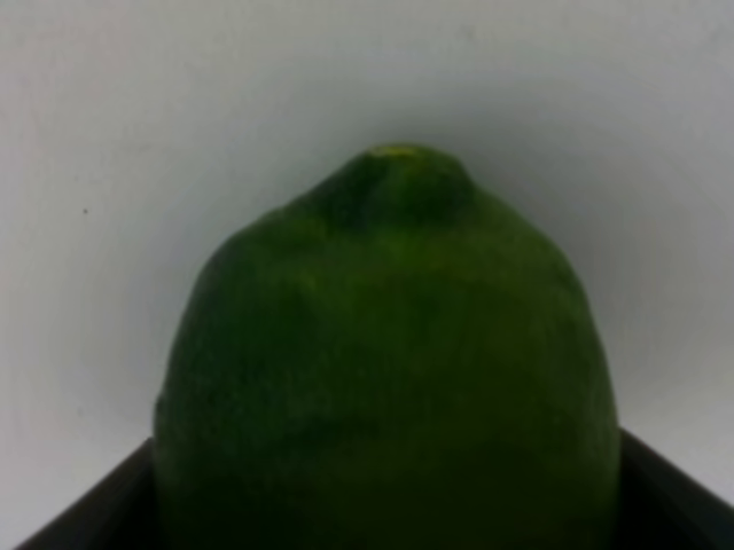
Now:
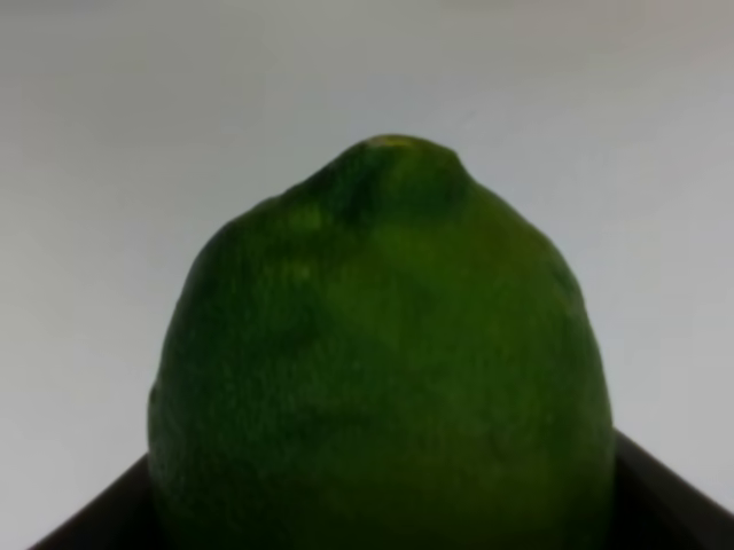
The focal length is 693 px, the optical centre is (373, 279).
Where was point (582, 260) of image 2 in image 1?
out of view
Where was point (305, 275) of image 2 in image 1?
moved
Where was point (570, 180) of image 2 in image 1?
out of view
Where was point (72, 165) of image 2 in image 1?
out of view
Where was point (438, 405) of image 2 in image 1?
moved
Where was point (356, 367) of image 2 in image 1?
moved
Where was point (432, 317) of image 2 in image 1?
moved
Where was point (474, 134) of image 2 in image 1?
out of view
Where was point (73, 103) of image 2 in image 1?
out of view
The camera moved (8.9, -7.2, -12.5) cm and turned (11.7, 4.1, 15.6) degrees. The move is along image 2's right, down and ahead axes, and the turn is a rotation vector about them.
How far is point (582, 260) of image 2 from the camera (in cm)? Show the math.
Match in image 1: out of view, so can't triangulate
Depth by eye: about 25.5 cm
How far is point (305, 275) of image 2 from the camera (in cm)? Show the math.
Match in image 1: it moved, so can't triangulate
Depth by eye: about 8.0 cm
